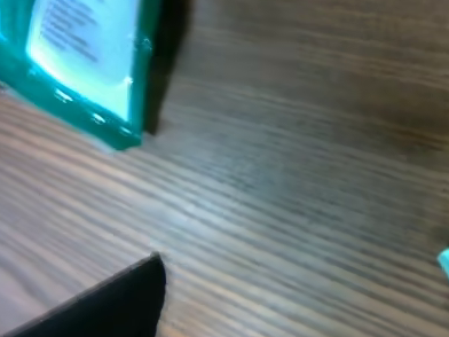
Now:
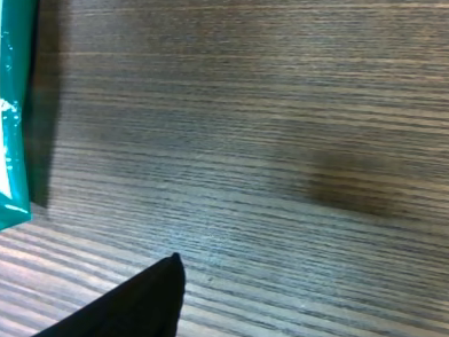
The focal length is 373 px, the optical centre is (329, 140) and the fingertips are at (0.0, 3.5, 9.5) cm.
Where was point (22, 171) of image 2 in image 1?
[140, 100]
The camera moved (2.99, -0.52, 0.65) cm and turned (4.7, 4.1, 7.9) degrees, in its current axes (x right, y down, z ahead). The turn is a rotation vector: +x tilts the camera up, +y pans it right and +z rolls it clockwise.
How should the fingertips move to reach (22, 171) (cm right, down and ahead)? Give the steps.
Match in image 1: (140, 100)
Lens distortion: small
Corrected for the turn = (140, 100) rotated by (-4.7, -4.1, -7.9) degrees = (104, 159)
Parallax in x = 104 - 22 = 82 px
Pixels from centre = 104 - 329 = -225 px
Depth = (focal length * move right - pixels from centre * move ahead) / parallax = (373 * 2.99 - (-225) * 0.65) / 82 = (1115.27 - (-146.25)) / 82 = 1261.52 / 82 = 15.4 cm
Right of the camera ~ -12.9 cm
Down from the camera ~ 1.3 cm
Offset = (right, down, depth) - fingertips = (-12.9, 1.3, 15.4) - (0.0, 3.5, 9.5) = (-12.9, -2.2, 5.9) cm
If I closed now, would that point be between the fingertips? no
